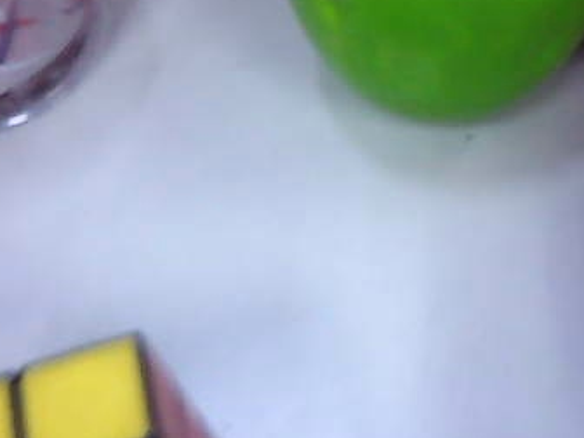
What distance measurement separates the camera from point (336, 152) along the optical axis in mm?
217

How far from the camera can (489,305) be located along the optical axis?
18.6 centimetres

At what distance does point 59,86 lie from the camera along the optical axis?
0.779 ft

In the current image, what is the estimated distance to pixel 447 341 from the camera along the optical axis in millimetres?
182

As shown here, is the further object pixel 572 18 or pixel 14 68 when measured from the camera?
pixel 14 68

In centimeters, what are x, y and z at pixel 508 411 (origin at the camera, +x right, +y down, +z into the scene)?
(4.8, 4.3, 17.1)

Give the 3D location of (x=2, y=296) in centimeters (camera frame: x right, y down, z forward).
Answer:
(-7.0, 1.9, 20.5)

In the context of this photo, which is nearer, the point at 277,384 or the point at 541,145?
the point at 277,384

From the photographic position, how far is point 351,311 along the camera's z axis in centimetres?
19.0

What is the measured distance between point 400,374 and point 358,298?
0.022 metres

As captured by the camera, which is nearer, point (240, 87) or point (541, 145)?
point (541, 145)

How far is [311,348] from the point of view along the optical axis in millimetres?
186

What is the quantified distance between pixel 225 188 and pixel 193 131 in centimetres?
2.2

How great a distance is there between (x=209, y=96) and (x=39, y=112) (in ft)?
0.153

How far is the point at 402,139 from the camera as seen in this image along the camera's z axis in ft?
0.709

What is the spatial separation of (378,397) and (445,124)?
0.081m

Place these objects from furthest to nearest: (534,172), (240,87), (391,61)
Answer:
(240,87)
(534,172)
(391,61)

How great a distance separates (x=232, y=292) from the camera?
0.647ft

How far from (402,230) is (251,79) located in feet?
0.222

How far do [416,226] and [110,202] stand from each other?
0.081 meters

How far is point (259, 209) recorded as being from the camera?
210mm

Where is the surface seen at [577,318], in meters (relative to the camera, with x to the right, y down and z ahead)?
(0.068, 0.024, 0.180)

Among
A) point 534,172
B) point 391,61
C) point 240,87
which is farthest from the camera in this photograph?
point 240,87
